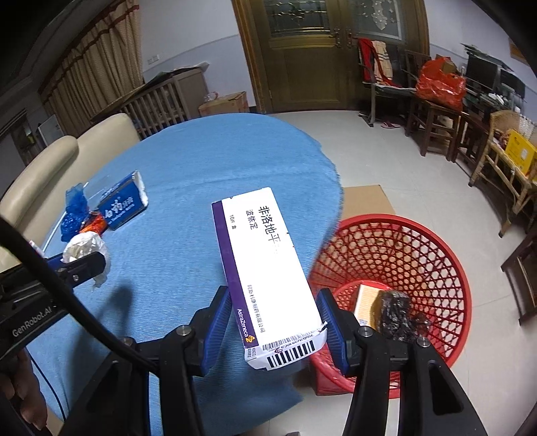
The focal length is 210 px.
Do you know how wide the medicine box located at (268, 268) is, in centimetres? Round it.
I'd estimate 4cm.

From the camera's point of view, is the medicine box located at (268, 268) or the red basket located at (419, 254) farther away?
The red basket, by depth.

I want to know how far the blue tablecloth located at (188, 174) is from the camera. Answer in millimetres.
It's roughly 326mm from the lens.

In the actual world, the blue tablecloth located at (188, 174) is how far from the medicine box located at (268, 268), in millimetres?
Estimated: 289mm.

